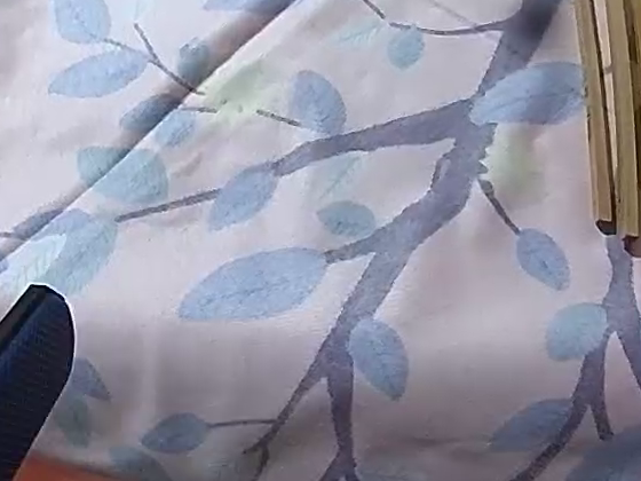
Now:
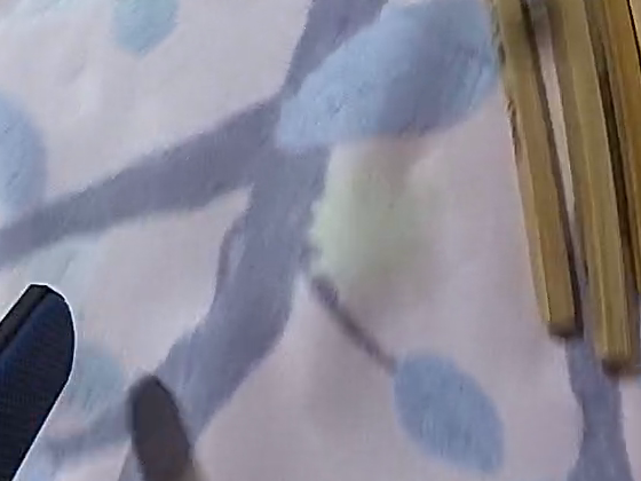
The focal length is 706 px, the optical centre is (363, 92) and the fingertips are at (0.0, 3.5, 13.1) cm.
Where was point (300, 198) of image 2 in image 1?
[479, 146]
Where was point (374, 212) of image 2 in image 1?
[515, 157]
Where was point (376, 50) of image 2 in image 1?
[522, 82]
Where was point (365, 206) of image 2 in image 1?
[511, 153]
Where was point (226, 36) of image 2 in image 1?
[447, 66]
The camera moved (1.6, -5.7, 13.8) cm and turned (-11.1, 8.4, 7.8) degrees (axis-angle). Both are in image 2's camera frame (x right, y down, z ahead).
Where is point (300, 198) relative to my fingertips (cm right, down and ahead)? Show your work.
Match in image 1: (479, 146)
Lens distortion: small
Corrected for the turn = (479, 146) rotated by (11.1, -8.4, -7.8) degrees = (372, 0)
Disparity in y = 0 - 198 = -198 px
Pixels from centre = 0 - 92 = -92 px
Depth = (focal length * move down - pixels from centre * move ahead) / disparity = (706 * (-5.7) - (-92) * 13.8) / (-198) = (-4024.2 - (-1269.6)) / (-198) = -2754.6 / (-198) = 13.9 cm
Right of the camera = (x - centre x) * depth / focal length = (300 - 363) * 13.9 / 706 = -1.2 cm
Down from the camera = (y - centre y) * depth / focal length = (198 - 92) * 13.9 / 706 = 2.1 cm
Offset = (right, down, depth) - fingertips = (-1.2, 2.1, 13.9) - (0.0, 3.5, 13.1) = (-1.2, -1.4, 0.8) cm
Between the fingers? maybe
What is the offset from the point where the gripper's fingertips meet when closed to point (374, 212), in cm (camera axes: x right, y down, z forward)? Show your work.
Match in image 1: (515, 157)
Lens distortion: small
Corrected for the turn = (515, 157) rotated by (11.1, -8.4, -7.8) degrees = (408, 6)
Disparity in y = 6 - 212 = -206 px
Pixels from centre = 6 - 92 = -86 px
Depth = (focal length * move down - pixels from centre * move ahead) / disparity = (706 * (-5.7) - (-86) * 13.8) / (-206) = (-4024.2 - (-1186.8)) / (-206) = -2837.4 / (-206) = 13.8 cm
Right of the camera = (x - centre x) * depth / focal length = (374 - 363) * 13.8 / 706 = 0.2 cm
Down from the camera = (y - centre y) * depth / focal length = (212 - 92) * 13.8 / 706 = 2.3 cm
Offset = (right, down, depth) - fingertips = (0.2, 2.3, 13.8) - (0.0, 3.5, 13.1) = (0.2, -1.2, 0.7) cm
Between the fingers? maybe
